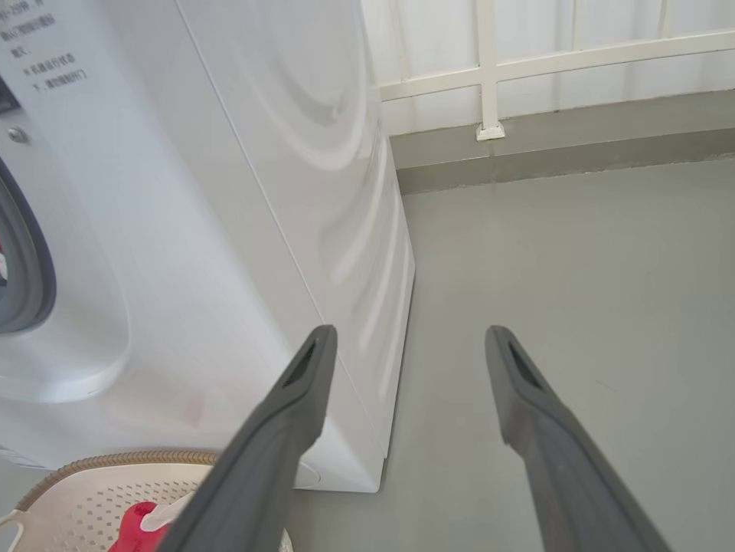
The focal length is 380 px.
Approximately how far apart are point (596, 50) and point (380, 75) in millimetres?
524

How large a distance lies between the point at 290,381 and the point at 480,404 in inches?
18.37

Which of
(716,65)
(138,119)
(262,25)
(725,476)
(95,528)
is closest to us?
(138,119)

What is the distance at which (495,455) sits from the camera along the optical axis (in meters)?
0.437

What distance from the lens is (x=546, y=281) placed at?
2.057ft

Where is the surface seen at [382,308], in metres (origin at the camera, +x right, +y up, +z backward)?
(0.021, -0.043, -0.484)

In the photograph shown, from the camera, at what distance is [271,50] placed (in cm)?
25.6

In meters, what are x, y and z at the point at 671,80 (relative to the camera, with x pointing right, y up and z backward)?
(0.798, 0.515, -0.895)

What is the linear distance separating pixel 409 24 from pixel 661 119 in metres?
0.651

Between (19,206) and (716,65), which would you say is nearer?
(19,206)

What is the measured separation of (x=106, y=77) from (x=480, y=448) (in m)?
0.480

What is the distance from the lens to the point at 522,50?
895mm

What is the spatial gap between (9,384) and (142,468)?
16.2 cm

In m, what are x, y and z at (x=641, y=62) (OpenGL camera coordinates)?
(0.704, 0.551, -0.887)

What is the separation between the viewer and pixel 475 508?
40.0 centimetres

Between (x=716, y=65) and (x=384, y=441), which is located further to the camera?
(x=716, y=65)

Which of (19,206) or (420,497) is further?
(420,497)

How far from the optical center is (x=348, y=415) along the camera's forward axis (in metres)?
0.349

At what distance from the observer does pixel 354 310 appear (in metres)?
0.380

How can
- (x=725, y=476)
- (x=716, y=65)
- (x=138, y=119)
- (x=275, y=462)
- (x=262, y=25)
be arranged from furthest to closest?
1. (x=716, y=65)
2. (x=725, y=476)
3. (x=262, y=25)
4. (x=138, y=119)
5. (x=275, y=462)

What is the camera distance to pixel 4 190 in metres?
0.237

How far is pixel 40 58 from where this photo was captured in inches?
6.14

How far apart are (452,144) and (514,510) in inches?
33.75
